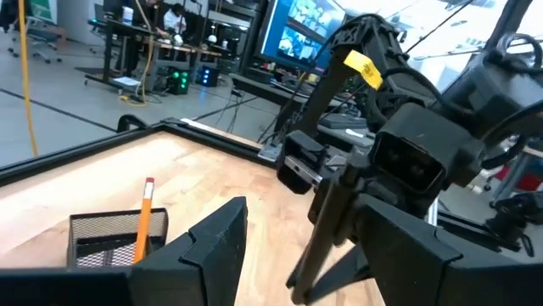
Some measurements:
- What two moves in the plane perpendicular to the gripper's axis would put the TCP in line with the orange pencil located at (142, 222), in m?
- Left: 0.122 m, down: 0.077 m.
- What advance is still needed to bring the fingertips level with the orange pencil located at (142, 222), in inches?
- About 4.0 in.
